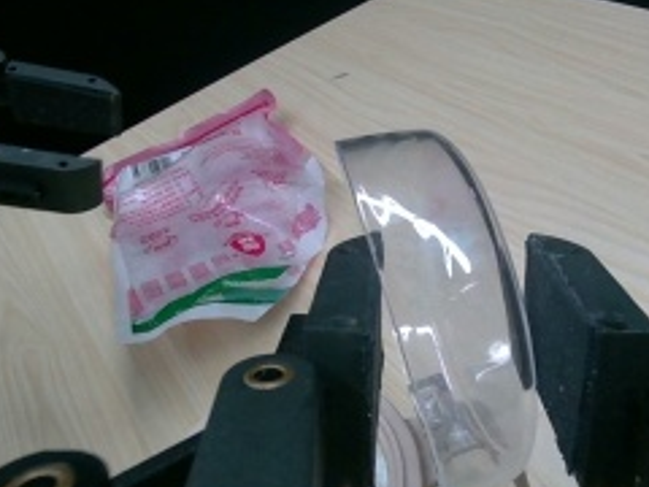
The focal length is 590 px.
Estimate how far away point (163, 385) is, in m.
0.313
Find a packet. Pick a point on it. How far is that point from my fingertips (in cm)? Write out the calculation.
Where the fingertips would meet: at (450, 290), depth ~ 11.2 cm
Packet: at (217, 196), depth ~ 36.9 cm
Ahead = object depth - fingertip depth = 36.9 - 11.2 = 25.7 cm
Right of the fingertips ~ -12.6 cm
Down from the fingertips ~ -4.1 cm
Straight-line distance = sqrt(ahead**2 + right**2 + down**2) = sqrt(25.7**2 + (-12.6)**2 + (-4.1)**2) = 28.9 cm
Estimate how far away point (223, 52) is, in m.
1.019
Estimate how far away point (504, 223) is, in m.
0.346
